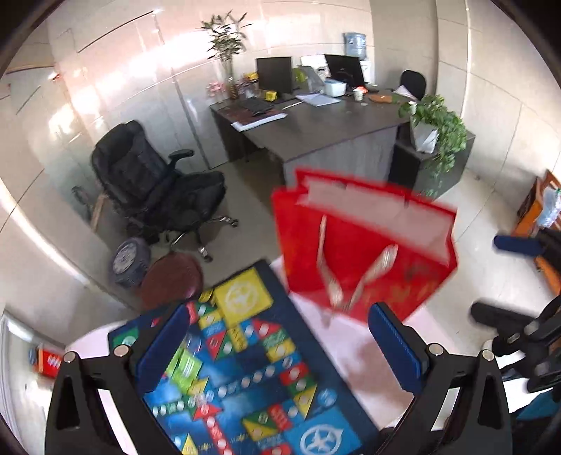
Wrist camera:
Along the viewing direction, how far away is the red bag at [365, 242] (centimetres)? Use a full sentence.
In camera coordinates, the red bag at [365, 242] has a depth of 25.4 cm.

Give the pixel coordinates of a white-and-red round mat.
I'd need a view that shows the white-and-red round mat, and this one doesn't.

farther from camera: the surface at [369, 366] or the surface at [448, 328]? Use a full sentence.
Comparing the surface at [369, 366] with the surface at [448, 328], the object at greater depth is the surface at [448, 328].

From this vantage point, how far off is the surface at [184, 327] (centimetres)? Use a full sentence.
The range from the camera to the surface at [184, 327] is 10.2 cm.

